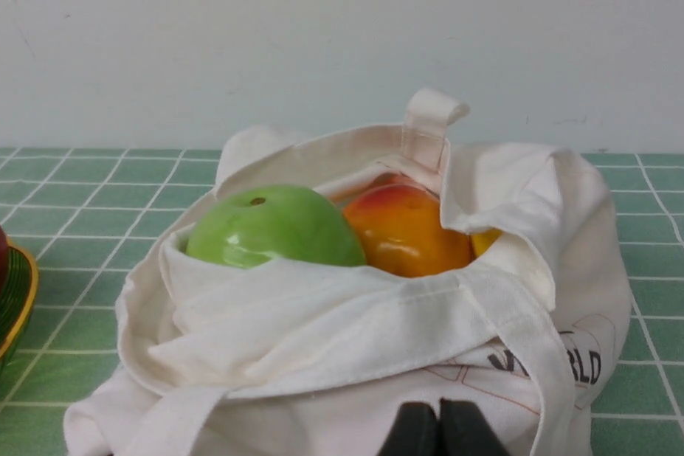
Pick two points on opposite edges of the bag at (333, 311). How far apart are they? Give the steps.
Physical size ~ 23.8 cm
Endpoints: (117, 321), (631, 298)
Apparent size = sqrt((631 - 117)**2 + (321 - 298)**2) = 515 px
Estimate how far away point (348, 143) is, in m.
0.372
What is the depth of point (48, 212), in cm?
50.3
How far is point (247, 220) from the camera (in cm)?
27.6
